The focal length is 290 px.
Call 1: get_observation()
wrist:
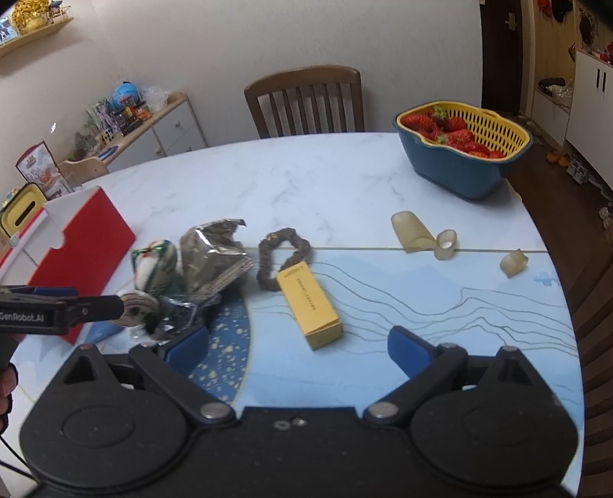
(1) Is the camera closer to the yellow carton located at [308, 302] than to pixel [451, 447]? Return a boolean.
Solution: false
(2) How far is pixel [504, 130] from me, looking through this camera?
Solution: approx. 305mm
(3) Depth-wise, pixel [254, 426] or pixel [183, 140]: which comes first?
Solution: pixel [254, 426]
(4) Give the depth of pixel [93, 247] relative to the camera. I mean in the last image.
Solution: approx. 326mm
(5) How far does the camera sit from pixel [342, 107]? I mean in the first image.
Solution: approx. 984mm
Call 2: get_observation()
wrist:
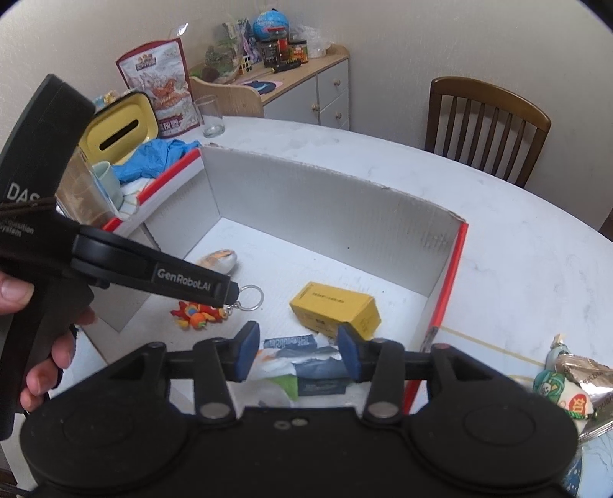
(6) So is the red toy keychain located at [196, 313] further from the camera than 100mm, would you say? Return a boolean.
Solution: true
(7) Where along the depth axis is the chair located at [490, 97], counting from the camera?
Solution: approx. 674mm
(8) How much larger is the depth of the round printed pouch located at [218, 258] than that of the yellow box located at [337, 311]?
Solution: approx. 72mm
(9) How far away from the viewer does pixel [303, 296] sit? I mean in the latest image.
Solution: approx. 245mm
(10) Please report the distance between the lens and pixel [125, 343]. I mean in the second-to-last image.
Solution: approx. 275mm
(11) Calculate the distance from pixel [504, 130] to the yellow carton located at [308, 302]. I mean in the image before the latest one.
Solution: approx. 374mm
